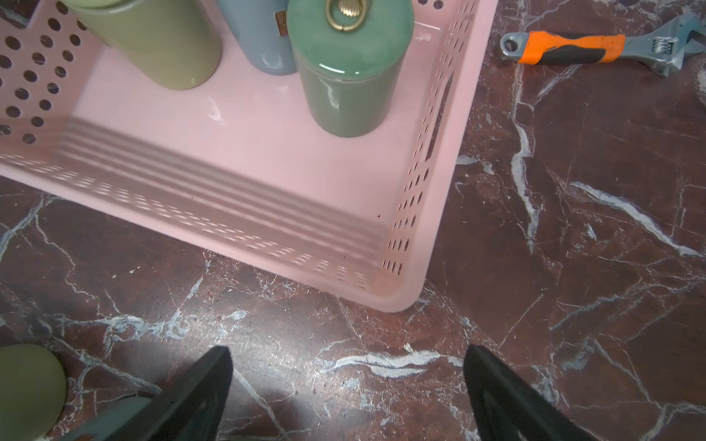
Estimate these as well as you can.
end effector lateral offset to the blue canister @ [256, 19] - left 2.7 inches
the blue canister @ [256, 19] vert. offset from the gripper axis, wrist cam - up 5.0 inches
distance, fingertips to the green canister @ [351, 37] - 6.2 inches
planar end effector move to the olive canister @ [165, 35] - left 5.4 inches / up 4.7 inches
